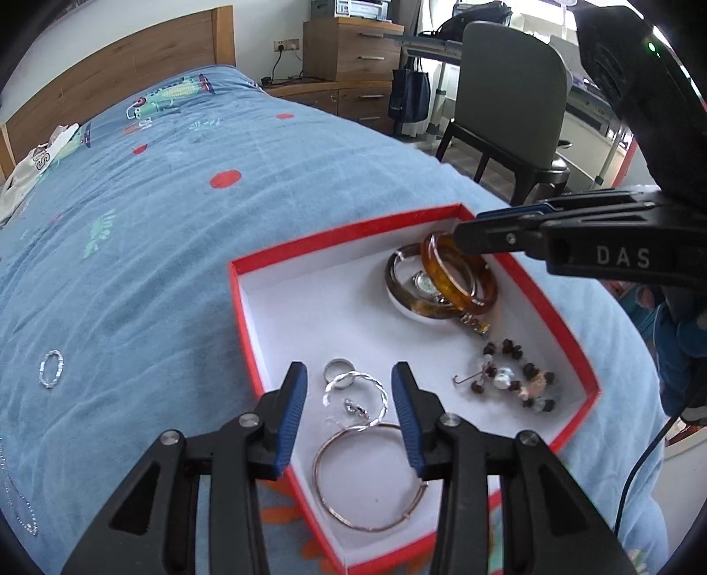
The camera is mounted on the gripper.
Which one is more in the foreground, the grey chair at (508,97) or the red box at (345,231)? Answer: the red box
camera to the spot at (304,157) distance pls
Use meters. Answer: 0.341 m
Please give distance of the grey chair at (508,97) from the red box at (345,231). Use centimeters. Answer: 83.2 cm
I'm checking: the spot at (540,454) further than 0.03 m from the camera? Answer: yep
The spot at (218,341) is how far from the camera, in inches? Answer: 6.9 in
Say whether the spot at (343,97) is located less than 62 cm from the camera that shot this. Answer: nope
